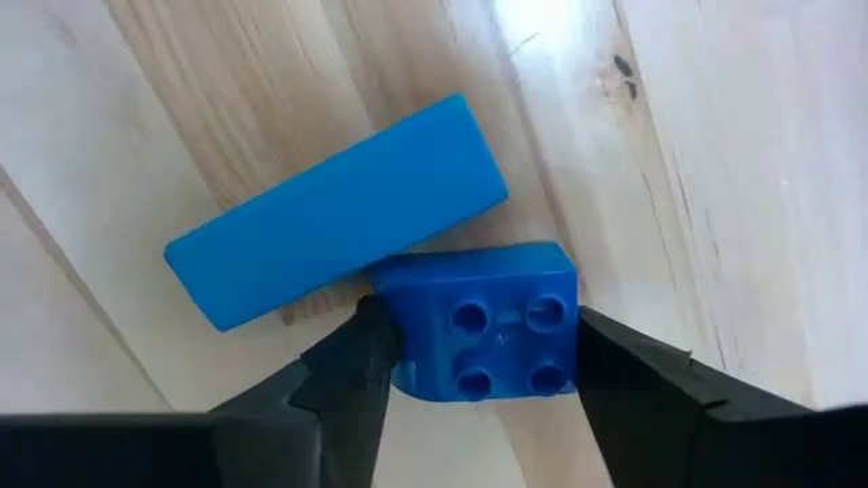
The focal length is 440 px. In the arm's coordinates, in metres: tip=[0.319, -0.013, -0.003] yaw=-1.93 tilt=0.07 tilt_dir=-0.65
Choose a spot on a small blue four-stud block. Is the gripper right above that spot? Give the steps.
Small blue four-stud block: at (482, 339)
Going straight down, the gripper lands at: (483, 320)
Error right in the image ≈ -0.001 m
Error up in the image ≈ 0.004 m
Image right, in the arm's axes = (cos(yaw), sin(yaw)) = (cos(-1.93), sin(-1.93)) = (-0.352, -0.936)
Image up, in the arm's axes = (-sin(yaw), cos(yaw)) = (0.936, -0.352)
Move = error right × image right + error up × image up = -0.001 × (-0.352, -0.936) + 0.004 × (0.936, -0.352) = (0.004, 0.000) m
Goal = tip + move = (0.319, -0.013) + (0.004, 0.000) = (0.323, -0.013) m
Length of the move = √(0.004² + 0.000²) = 0.004 m
Lined up (within 0.02 m)? 0.004 < 0.02, so yes
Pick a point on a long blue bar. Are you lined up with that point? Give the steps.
Long blue bar: at (332, 231)
Going straight down, the gripper lands at: (483, 320)
Error right in the image ≈ -0.031 m
Error up in the image ≈ 0.027 m
Image right, in the arm's axes = (cos(yaw), sin(yaw)) = (cos(-1.93), sin(-1.93)) = (-0.352, -0.936)
Image up, in the arm's axes = (-sin(yaw), cos(yaw)) = (0.936, -0.352)
Move = error right × image right + error up × image up = -0.031 × (-0.352, -0.936) + 0.027 × (0.936, -0.352) = (0.036, 0.020) m
Goal = tip + move = (0.319, -0.013) + (0.036, 0.020) = (0.355, 0.007) m
Length of the move = √(0.036² + 0.020²) = 0.041 m
Lined up (within 0.02 m)? 0.041 ≥ 0.02, so no
